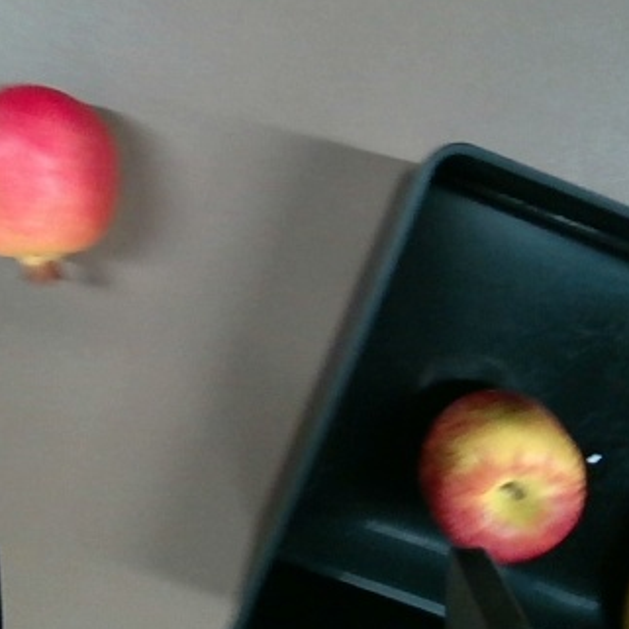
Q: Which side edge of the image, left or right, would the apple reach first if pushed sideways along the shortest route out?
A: Right
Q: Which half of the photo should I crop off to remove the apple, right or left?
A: Right
